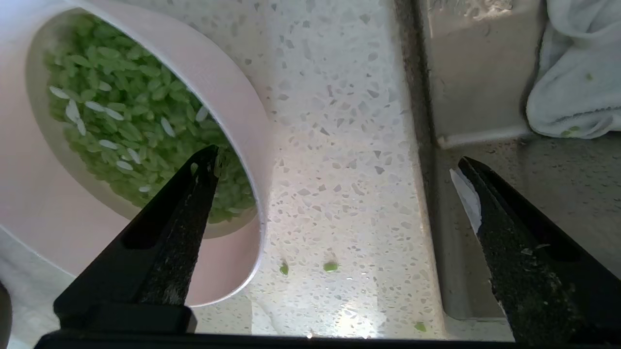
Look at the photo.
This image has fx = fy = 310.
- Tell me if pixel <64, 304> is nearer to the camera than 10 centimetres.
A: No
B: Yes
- B
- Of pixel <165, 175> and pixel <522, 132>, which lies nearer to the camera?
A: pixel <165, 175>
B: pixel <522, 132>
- A
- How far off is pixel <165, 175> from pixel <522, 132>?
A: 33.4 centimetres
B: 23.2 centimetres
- A
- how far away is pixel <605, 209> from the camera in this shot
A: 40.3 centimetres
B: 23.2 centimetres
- B
